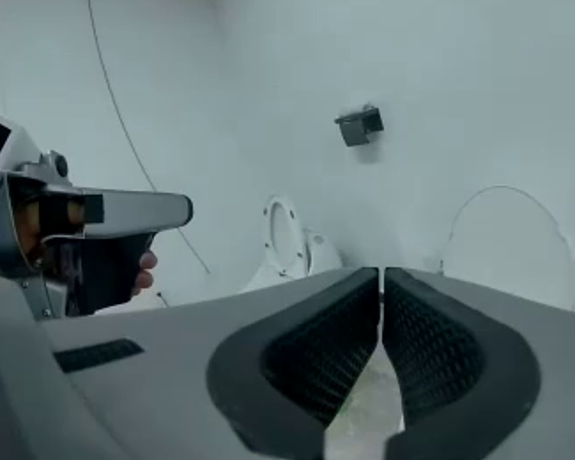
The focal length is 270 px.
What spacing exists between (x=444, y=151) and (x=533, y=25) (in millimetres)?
529

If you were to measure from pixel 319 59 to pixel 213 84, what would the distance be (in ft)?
3.119

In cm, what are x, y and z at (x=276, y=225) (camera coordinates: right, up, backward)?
(-5.5, 2.2, -146.6)

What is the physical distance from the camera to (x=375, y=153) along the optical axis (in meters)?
1.077

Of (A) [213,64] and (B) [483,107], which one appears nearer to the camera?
(B) [483,107]

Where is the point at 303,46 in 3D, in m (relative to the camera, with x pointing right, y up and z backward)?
(0.028, 0.869, -1.112)

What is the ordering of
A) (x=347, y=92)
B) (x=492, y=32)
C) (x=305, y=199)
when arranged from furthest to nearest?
1. (x=305, y=199)
2. (x=347, y=92)
3. (x=492, y=32)

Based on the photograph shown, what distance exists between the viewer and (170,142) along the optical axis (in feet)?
5.489

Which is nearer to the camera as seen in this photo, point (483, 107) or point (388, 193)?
point (483, 107)

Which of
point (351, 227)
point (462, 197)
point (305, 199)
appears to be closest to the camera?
point (462, 197)

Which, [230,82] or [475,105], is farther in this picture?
[230,82]

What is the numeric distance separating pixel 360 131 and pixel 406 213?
423 mm

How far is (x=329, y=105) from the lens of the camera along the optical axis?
3.788 ft

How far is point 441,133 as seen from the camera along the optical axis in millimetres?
794

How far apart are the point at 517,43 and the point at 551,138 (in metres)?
0.320

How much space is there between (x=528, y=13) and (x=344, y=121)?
0.788m

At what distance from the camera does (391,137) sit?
0.972m

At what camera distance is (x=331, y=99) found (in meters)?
1.132

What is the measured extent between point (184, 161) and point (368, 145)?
1.204m

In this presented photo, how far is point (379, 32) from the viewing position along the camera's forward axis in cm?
77.4

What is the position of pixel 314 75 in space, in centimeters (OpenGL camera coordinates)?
(9.2, 72.7, -114.3)

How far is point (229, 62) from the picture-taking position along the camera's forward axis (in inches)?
67.75

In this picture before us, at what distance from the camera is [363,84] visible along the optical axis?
95.0cm
